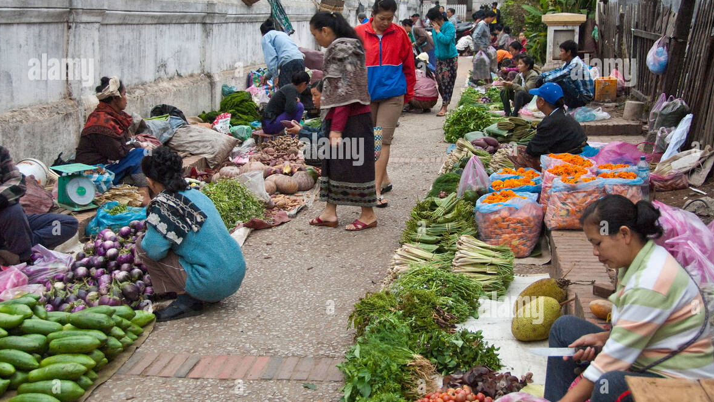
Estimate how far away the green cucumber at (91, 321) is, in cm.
423.8
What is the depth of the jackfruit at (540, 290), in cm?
437.5
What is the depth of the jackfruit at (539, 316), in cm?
419.9
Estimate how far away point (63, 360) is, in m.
3.930
